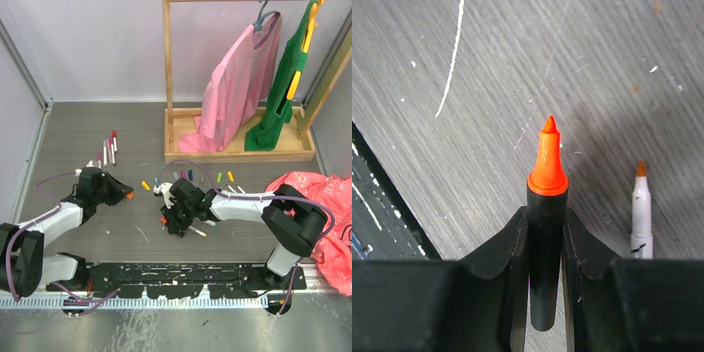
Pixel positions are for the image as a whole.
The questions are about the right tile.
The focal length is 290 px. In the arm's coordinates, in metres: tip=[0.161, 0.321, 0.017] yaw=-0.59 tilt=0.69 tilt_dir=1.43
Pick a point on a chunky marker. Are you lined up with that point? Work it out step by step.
Chunky marker: pixel (545, 242)
Spot straight below the gripper: (551, 209)
Error right in the image ≈ 0.011 m (as if seen from straight overhead; perspective puts the point's pixel left of the landing spot)
Error up in the image ≈ 0.000 m
Image right, in the arm's axes = (cos(yaw), sin(yaw)) = (cos(-0.59), sin(-0.59)) = (0.831, -0.556)
Image up, in the arm's axes = (-sin(yaw), cos(yaw)) = (0.556, 0.831)
Move = error right * image right + error up * image up = 0.011 * (0.831, -0.556) + 0.000 * (0.556, 0.831) = (0.009, -0.006) m
Goal = tip + move = (0.161, 0.321) + (0.009, -0.006) = (0.170, 0.315) m
Length of the move = sqrt(0.009^2 + (-0.006)^2) = 0.011 m
Lined up (within 0.02 m)? 0.011 < 0.02, so yes
